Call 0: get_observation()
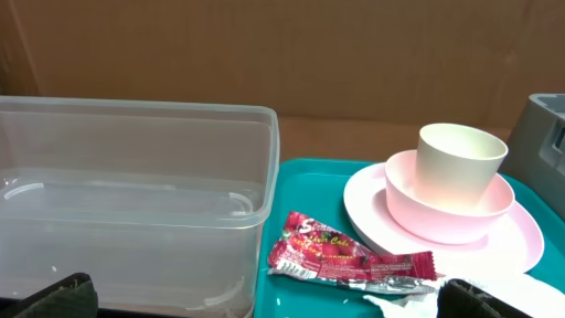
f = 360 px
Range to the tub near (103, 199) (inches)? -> 15.0
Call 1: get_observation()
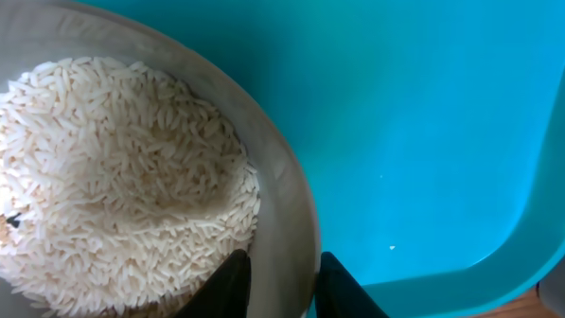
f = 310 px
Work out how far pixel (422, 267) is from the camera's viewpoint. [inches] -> 5.8
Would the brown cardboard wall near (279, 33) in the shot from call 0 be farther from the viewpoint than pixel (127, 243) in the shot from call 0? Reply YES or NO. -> YES.
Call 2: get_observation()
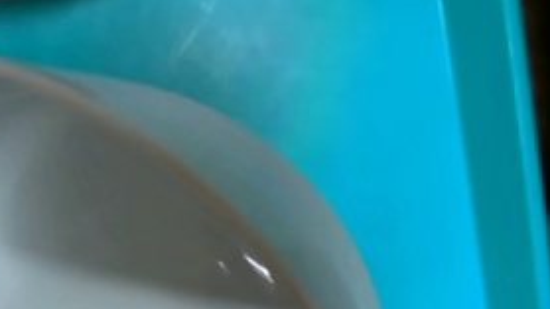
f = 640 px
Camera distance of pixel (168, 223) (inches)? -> 5.5
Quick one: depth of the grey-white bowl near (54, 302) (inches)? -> 5.5
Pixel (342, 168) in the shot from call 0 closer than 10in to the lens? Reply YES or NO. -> NO.
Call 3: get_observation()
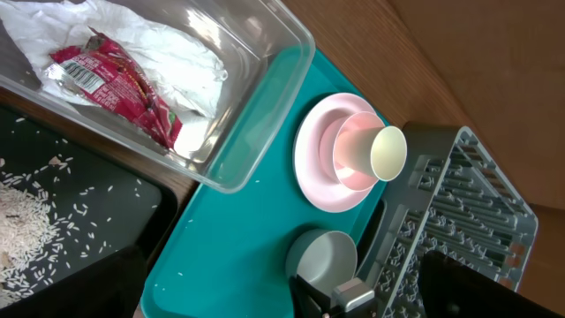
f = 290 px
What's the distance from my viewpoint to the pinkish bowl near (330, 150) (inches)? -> 15.8
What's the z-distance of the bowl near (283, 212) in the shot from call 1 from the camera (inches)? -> 3.8
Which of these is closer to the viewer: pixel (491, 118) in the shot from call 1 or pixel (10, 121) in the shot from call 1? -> pixel (10, 121) in the shot from call 1
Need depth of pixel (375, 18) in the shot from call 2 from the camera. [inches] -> 7.2
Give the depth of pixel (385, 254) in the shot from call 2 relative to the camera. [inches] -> 7.3
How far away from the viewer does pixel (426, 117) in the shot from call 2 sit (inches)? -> 7.3
